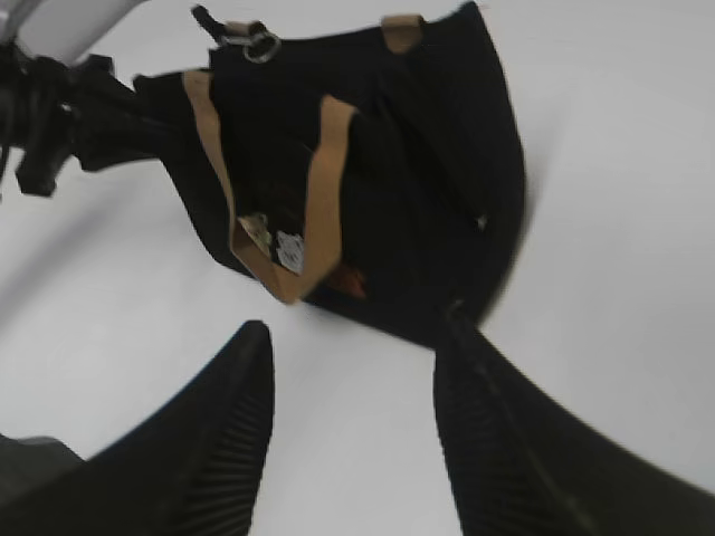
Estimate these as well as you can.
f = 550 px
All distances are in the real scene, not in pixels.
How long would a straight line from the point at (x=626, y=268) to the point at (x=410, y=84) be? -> 0.214 metres
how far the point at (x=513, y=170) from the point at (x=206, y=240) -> 0.281 metres
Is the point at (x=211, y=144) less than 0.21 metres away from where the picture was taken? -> no
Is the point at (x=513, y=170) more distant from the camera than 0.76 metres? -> no
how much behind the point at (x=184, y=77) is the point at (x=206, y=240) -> 0.122 metres
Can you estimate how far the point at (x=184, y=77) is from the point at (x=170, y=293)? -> 0.224 metres
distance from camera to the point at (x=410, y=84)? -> 0.317 metres
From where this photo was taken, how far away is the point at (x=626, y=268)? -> 0.400 metres
